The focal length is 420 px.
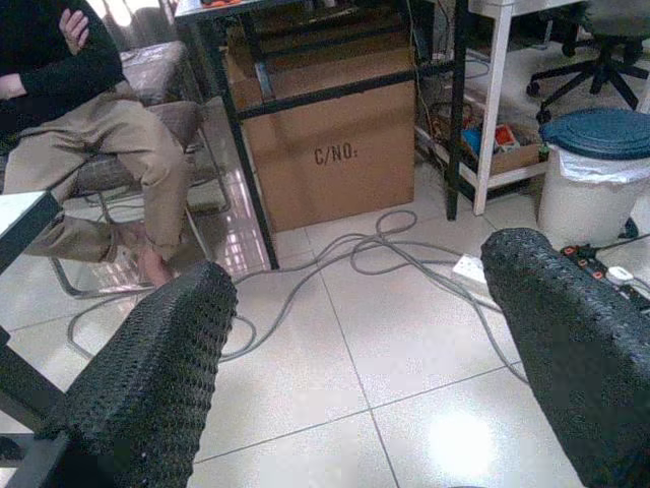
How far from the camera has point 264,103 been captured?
993 millimetres

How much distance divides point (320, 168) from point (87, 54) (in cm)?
65.4

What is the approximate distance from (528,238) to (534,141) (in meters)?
1.439

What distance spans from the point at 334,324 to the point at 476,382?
360 mm

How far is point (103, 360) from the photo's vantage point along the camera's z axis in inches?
2.49

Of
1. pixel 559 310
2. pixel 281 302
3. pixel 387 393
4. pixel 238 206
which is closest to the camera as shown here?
pixel 559 310

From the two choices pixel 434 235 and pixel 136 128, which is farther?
pixel 434 235

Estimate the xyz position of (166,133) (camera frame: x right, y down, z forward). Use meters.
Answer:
(-0.384, -0.264, 0.970)

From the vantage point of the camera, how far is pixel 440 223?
1.311 metres

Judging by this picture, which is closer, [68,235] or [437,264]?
[68,235]

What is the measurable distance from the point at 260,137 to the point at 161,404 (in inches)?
45.60

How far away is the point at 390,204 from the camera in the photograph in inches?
54.92

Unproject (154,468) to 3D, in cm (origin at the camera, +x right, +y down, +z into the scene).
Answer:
(-2.7, 3.4, 6.3)

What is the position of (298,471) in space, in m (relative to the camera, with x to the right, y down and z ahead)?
(-0.061, 0.441, 0.807)

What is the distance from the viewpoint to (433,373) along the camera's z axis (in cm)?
92.3

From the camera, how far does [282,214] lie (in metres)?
1.333

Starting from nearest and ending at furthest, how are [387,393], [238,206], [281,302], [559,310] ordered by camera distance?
[559,310] → [387,393] → [281,302] → [238,206]

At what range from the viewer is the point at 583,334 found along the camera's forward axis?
0.063 m

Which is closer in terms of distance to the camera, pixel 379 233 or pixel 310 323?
pixel 310 323

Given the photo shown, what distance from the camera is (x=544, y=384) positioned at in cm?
7.8

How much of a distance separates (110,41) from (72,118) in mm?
211

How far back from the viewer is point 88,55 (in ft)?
3.199

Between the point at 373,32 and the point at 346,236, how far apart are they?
58.2cm
